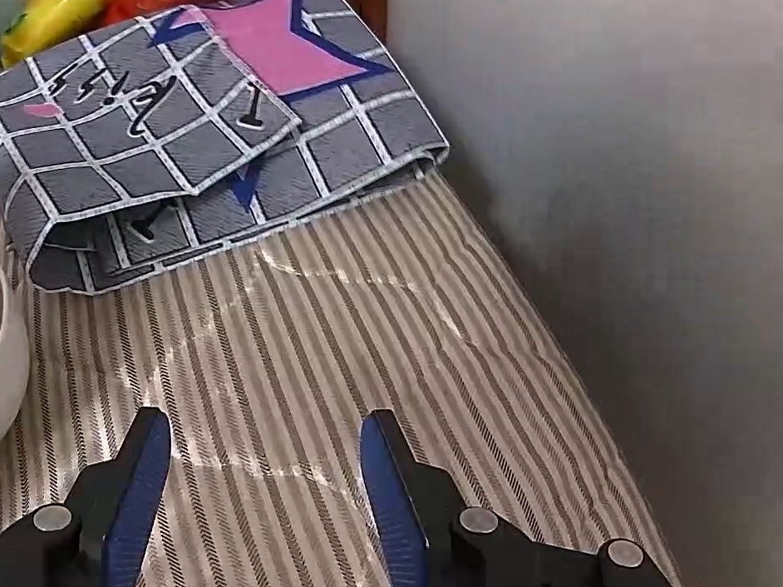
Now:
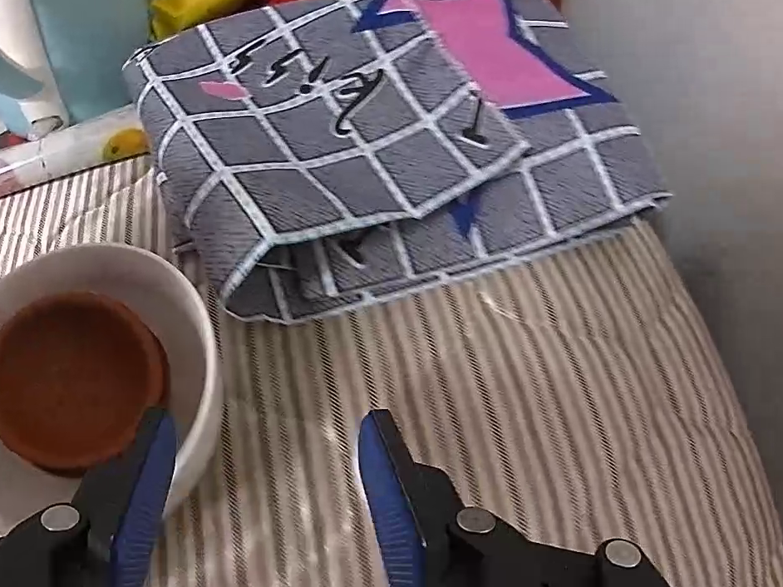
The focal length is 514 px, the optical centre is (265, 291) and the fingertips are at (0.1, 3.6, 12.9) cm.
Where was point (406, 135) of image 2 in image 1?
[192, 128]
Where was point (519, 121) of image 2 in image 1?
[298, 103]
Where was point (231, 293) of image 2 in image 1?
[34, 269]
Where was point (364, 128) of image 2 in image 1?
[155, 127]
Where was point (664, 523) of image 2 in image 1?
[460, 446]
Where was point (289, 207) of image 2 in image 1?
[76, 194]
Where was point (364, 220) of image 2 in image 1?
[140, 199]
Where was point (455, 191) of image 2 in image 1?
[230, 168]
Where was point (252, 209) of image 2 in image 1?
[43, 198]
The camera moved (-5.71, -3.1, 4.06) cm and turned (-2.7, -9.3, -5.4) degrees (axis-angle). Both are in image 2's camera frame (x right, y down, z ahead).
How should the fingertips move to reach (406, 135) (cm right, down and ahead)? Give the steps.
In image 1: (192, 128)
Lens distortion: too large to triangulate
Depth ≈ 24.2 cm
Right of the camera ≈ 7.1 cm
Down from the camera ≈ -7.8 cm
Offset = (right, down, depth) − fingertips = (7.1, -7.8, 24.2) − (0.1, 3.6, 12.9) = (7.0, -11.4, 11.3) cm
Would the fingertips close on that exact spot? no
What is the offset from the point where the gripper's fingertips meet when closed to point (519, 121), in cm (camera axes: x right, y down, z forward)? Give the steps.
In image 1: (298, 103)
Lens distortion: too large to triangulate
Depth ≈ 22.9 cm
Right of the camera ≈ 13.0 cm
Down from the camera ≈ -8.7 cm
Offset = (right, down, depth) − fingertips = (13.0, -8.7, 22.9) − (0.1, 3.6, 12.9) = (12.9, -12.3, 10.0) cm
Would the fingertips close on that exact spot? no
